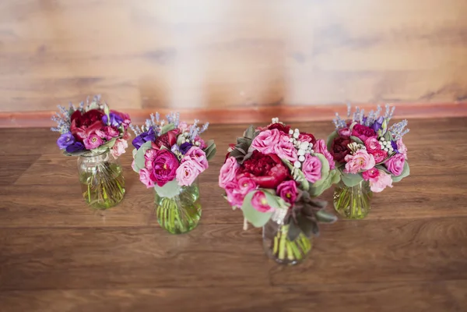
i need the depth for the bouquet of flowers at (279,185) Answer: Somewhere near 28.9 in.
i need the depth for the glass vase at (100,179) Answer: Somewhere near 38.5 in.
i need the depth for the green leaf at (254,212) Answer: Somewhere near 28.9 in.
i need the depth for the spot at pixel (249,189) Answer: Somewhere near 28.9 in.
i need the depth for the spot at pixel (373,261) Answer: Somewhere near 33.1 in.
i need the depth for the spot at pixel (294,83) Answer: Somewhere near 53.9 in.
